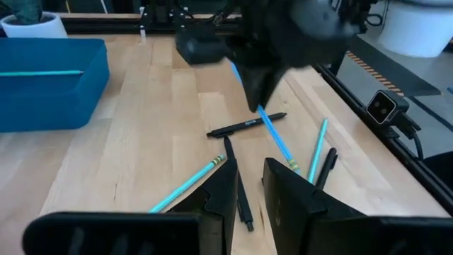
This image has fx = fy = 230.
If a printed copy of the photo were rotated by 180 degrees once, where would the blue tray at (47, 103) be, left or right?
right

With col = int(2 * x / width), which index would the blue tray at (47, 103) get, column 0 or column 1?
column 0

